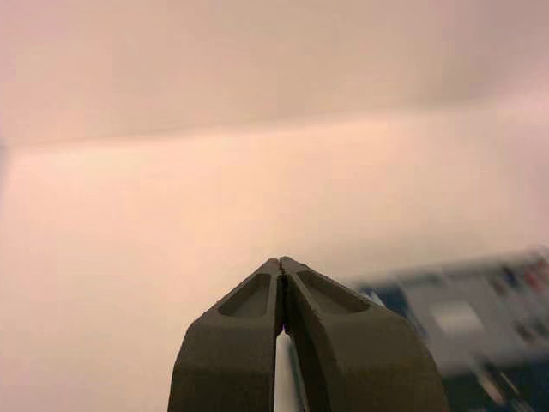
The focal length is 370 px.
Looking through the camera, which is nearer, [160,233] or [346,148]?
[160,233]

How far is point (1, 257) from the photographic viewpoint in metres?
0.51

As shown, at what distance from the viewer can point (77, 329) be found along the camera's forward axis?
0.46m

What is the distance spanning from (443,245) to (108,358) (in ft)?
1.59

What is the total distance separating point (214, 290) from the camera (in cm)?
49.9

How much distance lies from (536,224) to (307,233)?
361mm

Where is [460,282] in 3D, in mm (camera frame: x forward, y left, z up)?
(433, -211, -88)

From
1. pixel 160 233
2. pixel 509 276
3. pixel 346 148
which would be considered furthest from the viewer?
pixel 346 148

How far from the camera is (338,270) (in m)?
0.53

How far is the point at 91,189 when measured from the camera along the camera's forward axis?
573 millimetres

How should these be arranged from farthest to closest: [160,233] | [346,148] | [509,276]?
[346,148] > [160,233] > [509,276]

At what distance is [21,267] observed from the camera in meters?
0.50

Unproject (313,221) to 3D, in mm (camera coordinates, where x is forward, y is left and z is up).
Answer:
(571, -59, -23)

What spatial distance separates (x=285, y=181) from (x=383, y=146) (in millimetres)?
199

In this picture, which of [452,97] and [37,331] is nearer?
[37,331]

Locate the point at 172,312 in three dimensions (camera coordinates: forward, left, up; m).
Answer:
(0.479, 0.133, -0.140)

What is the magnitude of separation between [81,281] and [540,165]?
0.77 m

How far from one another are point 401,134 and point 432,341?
412 mm

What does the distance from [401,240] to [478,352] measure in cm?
19.8

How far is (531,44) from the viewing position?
2.258 ft

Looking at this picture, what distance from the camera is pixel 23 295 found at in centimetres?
48.0

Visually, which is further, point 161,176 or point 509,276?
point 161,176

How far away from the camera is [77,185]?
22.63 inches
